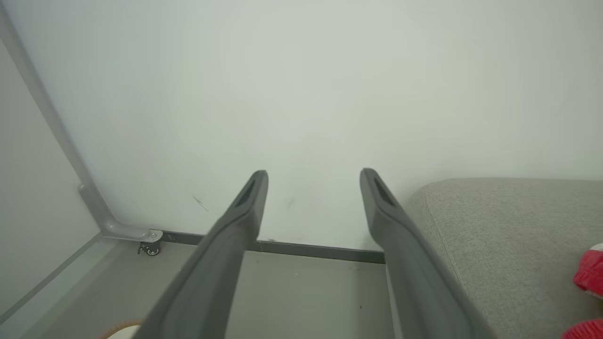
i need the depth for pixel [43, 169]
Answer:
0.546 metres.
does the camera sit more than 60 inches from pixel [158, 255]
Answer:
No.
